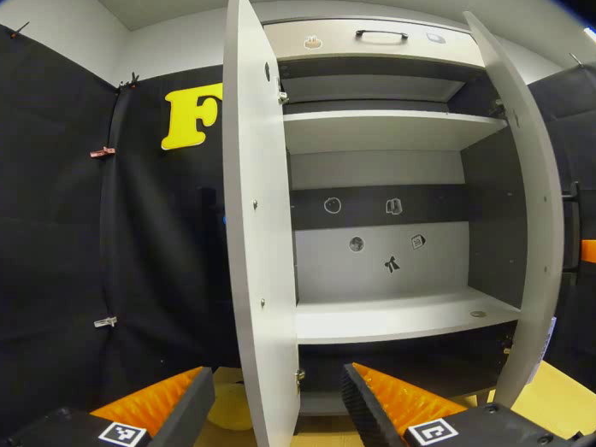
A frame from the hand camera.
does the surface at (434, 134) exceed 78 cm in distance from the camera No.
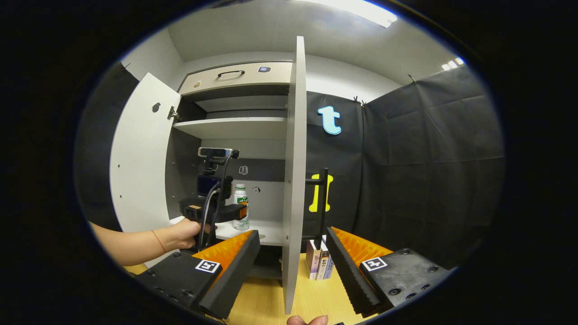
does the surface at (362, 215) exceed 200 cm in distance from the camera No.
